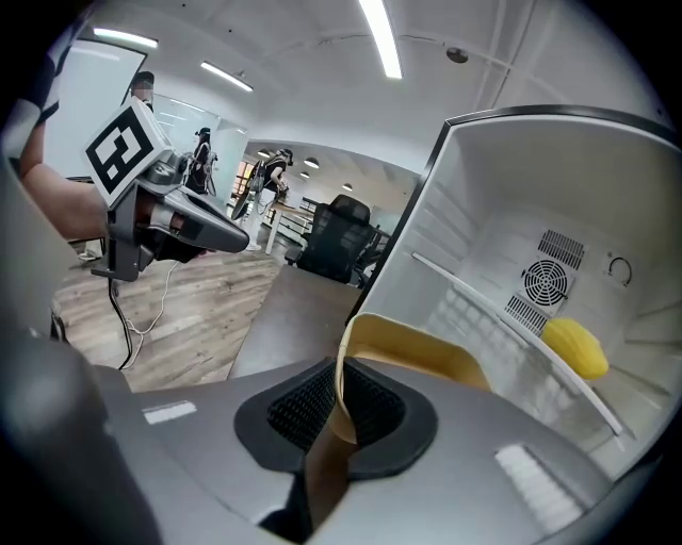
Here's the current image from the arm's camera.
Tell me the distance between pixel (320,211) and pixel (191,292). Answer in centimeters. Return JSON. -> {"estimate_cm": 132}
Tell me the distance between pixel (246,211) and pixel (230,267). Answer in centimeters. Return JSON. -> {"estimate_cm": 84}
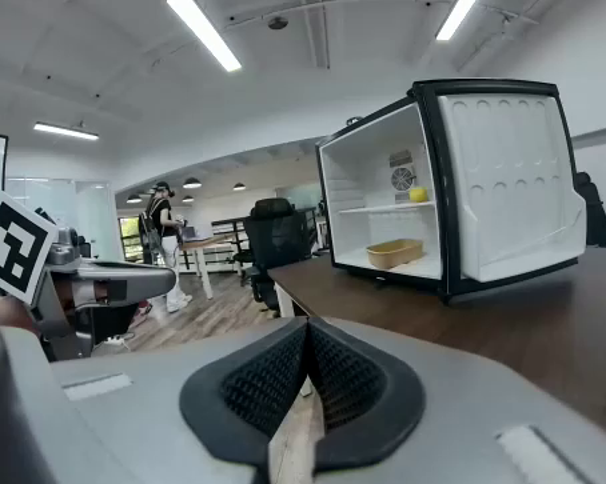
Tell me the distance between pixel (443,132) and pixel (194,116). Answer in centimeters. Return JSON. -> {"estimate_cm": 411}
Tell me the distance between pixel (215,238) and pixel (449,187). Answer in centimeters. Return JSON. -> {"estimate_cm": 303}
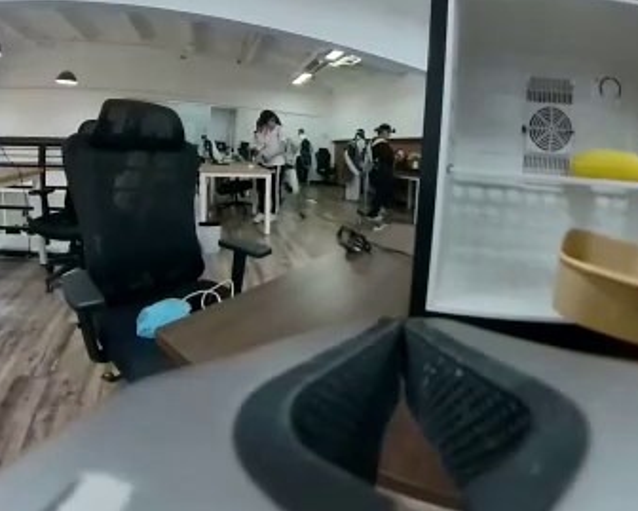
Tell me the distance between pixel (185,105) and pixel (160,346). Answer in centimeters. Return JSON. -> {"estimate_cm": 487}
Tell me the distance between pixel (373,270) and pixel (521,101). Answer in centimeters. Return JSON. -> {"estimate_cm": 45}
